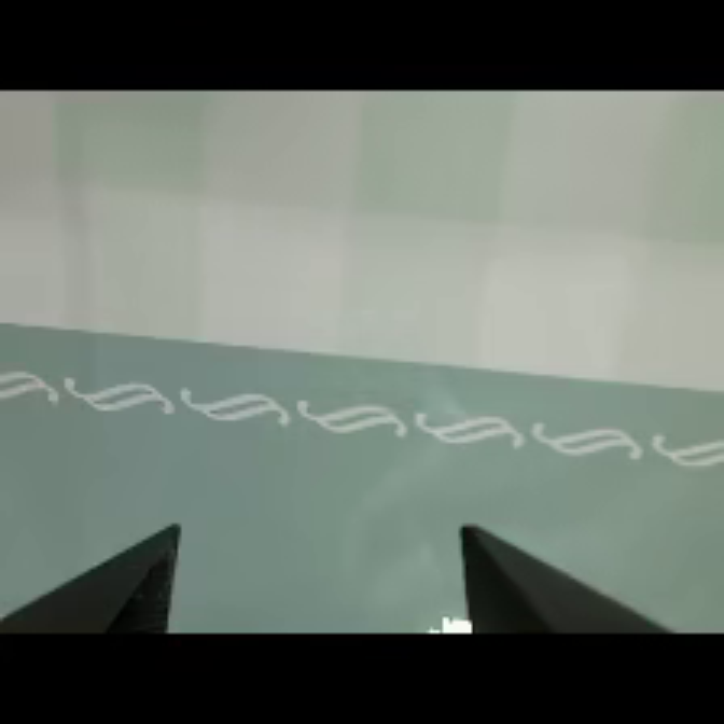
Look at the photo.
distance the surface at column 185, row 454 to the surface at column 37, row 363 (cm) = 5.5
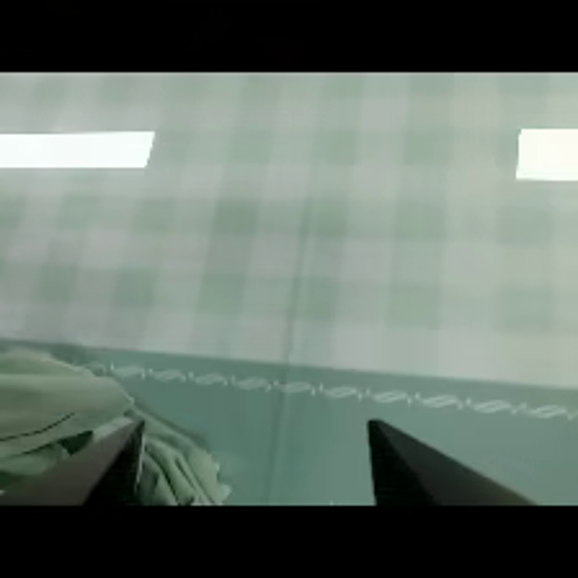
distance the surface at column 432, row 318 to the surface at column 571, row 339 (cm) = 9.6
